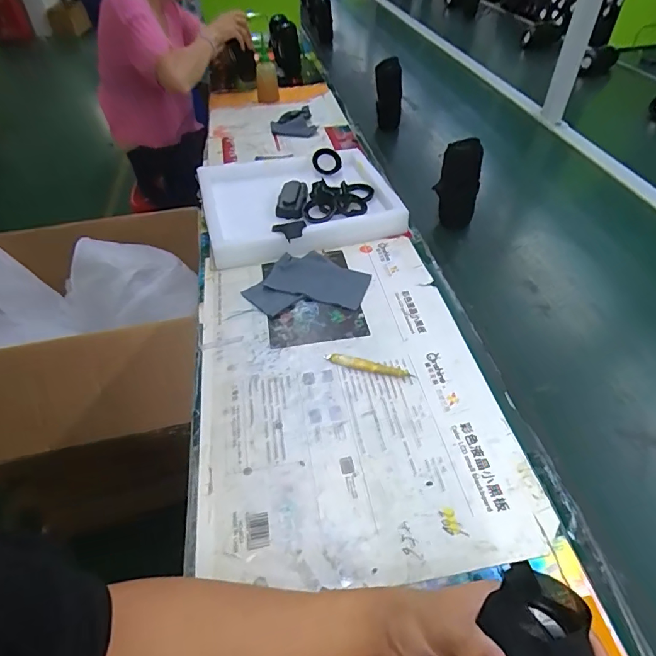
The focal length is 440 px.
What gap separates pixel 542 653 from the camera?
0.252m

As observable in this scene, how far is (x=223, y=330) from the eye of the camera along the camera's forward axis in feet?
2.149

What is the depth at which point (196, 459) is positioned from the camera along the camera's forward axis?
0.512m

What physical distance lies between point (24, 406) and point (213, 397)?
386mm

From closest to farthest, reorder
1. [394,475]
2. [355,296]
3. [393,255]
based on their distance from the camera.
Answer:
[394,475] → [355,296] → [393,255]

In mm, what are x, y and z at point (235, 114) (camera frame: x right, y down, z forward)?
(-257, -592, 1222)

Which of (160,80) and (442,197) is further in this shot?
(160,80)

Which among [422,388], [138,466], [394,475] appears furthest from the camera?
[138,466]

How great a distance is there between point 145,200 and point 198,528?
1.368 meters

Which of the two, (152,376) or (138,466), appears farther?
(138,466)

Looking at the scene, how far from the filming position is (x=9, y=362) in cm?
73.0

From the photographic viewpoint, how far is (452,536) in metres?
0.445

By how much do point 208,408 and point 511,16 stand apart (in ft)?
8.262

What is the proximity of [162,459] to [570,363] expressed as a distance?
903 mm

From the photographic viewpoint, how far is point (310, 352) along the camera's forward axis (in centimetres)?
62.2

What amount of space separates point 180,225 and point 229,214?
0.191 meters

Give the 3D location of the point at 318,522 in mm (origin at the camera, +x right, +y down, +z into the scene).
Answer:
(-10, 203, 459)

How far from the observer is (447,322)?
2.133 feet

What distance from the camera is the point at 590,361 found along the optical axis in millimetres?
622

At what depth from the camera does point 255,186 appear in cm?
92.7

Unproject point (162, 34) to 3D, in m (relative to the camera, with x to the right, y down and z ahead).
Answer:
(-0.406, -0.719, 1.081)

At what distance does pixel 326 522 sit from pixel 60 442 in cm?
52.0

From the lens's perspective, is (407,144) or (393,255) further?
(407,144)
